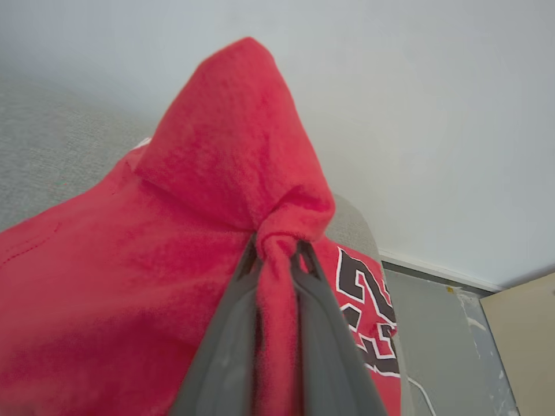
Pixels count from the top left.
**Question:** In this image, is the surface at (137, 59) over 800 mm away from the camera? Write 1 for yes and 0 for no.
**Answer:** 0

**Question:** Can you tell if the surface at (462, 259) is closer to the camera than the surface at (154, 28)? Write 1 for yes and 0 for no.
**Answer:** 0

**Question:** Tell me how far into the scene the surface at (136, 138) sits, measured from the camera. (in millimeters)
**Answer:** 257

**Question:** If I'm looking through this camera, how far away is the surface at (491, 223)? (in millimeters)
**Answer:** 556

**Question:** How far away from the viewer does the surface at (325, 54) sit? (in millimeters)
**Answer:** 353

